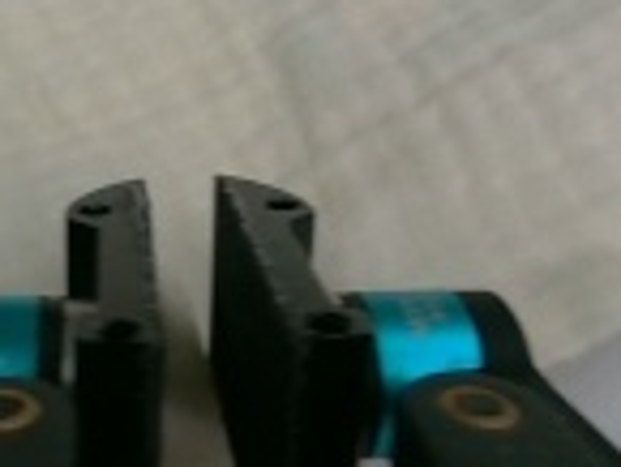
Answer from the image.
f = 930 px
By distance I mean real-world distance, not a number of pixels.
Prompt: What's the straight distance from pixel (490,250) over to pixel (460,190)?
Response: 0.9 cm

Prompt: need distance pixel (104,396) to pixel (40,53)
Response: 8.6 cm

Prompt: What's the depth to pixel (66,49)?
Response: 14.3 cm

